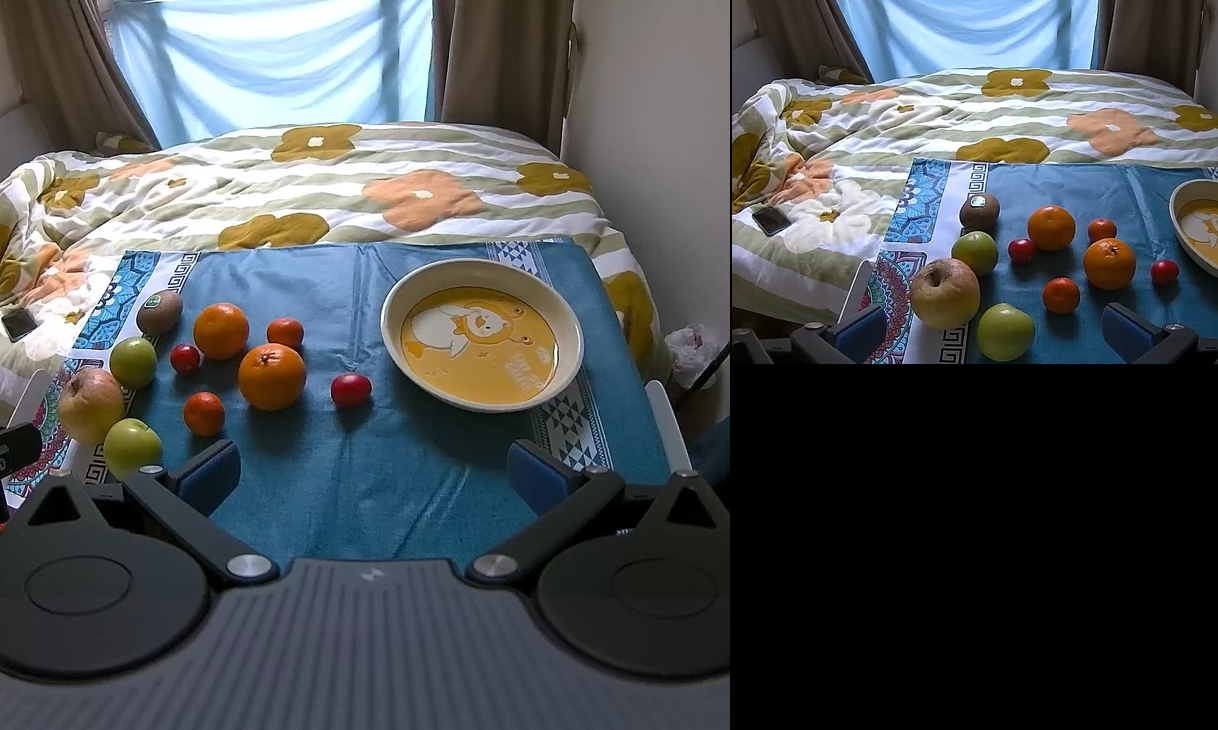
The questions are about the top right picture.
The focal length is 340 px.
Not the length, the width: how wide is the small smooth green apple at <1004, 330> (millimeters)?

54 mm.

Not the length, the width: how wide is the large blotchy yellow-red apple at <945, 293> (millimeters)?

70 mm.

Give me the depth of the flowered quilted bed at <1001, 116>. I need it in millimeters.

1081 mm.

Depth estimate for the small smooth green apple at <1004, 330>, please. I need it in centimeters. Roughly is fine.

30 cm.

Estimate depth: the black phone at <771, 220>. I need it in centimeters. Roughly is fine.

78 cm.

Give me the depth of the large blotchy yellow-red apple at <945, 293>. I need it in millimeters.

313 mm.

